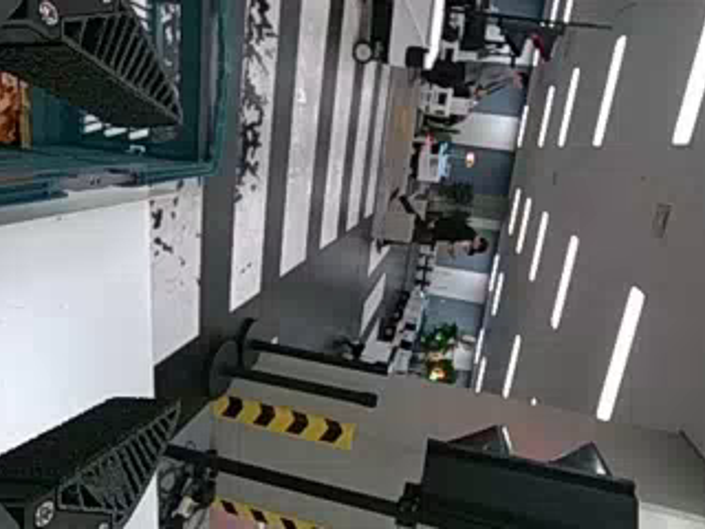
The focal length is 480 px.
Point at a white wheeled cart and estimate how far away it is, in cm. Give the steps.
Position in the image: (406, 20)
Edge pixels: (370, 29), (440, 35)
Apparent span = √((440 − 370)² + (35 − 29)²) = 70 px
True span ≈ 61.8 cm
Distance = focal length × true span / apparent span = 480 × 61.8 / 70 = 423.8 cm
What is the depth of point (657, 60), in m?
4.390
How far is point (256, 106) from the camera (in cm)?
253.4
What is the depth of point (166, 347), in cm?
207.8
